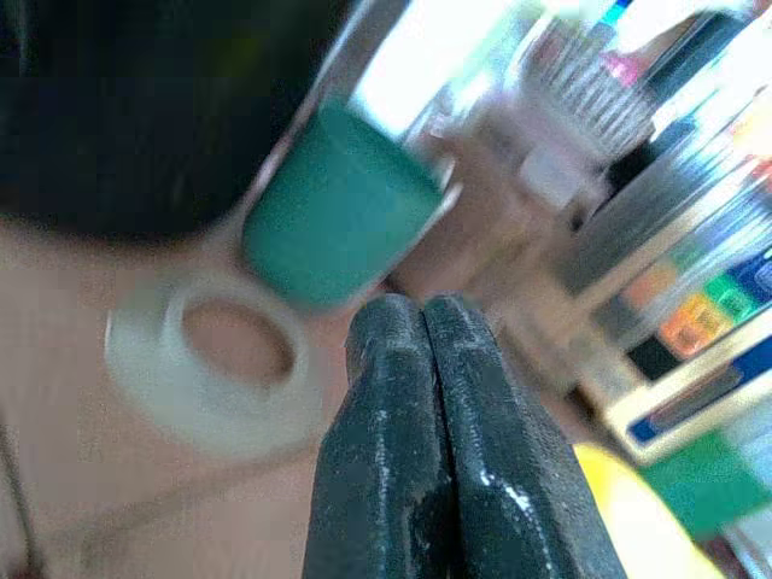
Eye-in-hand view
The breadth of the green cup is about 7.6 cm.
